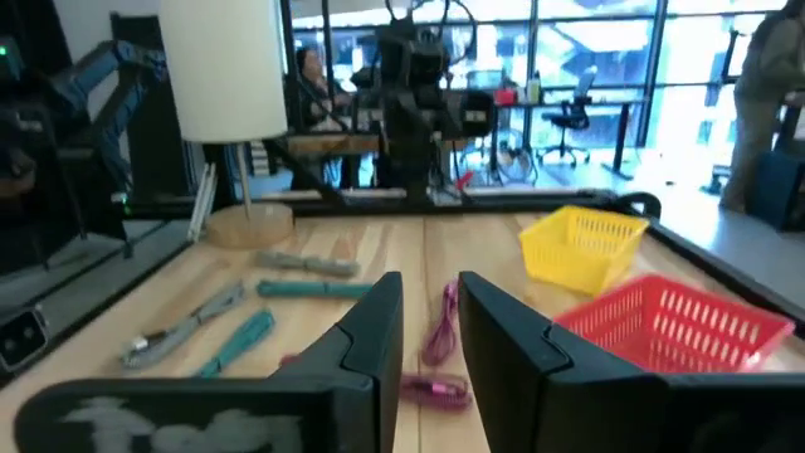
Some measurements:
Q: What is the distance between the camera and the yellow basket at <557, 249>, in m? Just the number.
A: 0.481
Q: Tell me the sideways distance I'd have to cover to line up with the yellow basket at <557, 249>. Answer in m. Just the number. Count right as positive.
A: 0.174
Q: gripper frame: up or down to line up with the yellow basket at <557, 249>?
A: down
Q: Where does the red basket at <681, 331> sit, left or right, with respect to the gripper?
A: right
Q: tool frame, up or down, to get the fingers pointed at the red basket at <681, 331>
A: down
